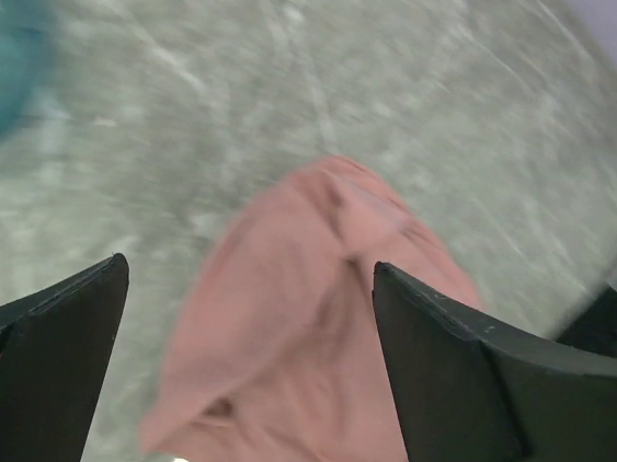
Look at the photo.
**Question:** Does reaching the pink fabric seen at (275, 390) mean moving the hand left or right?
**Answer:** right

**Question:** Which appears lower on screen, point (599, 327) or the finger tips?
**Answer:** point (599, 327)

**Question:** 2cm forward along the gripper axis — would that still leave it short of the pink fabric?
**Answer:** yes

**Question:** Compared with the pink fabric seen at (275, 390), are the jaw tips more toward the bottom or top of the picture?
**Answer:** top

